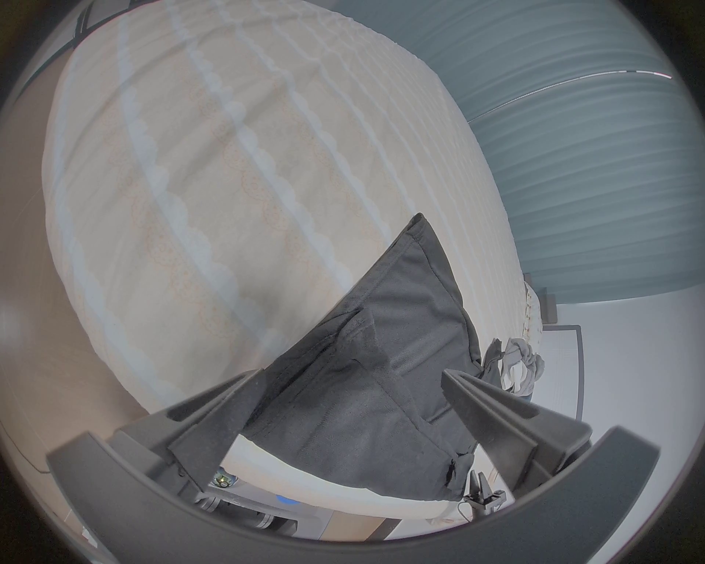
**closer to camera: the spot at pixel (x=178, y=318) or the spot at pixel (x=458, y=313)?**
The spot at pixel (x=178, y=318)

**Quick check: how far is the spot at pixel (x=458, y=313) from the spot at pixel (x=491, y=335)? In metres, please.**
0.278 meters

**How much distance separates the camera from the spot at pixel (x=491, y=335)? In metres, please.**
0.433 meters

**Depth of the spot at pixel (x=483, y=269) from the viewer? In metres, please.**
0.425 meters

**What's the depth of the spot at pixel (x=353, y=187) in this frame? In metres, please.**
0.183 meters

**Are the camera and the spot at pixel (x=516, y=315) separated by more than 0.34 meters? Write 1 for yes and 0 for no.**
1

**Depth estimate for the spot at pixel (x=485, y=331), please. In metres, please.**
0.399 meters

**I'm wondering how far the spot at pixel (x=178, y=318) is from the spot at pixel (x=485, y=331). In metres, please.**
0.538 meters

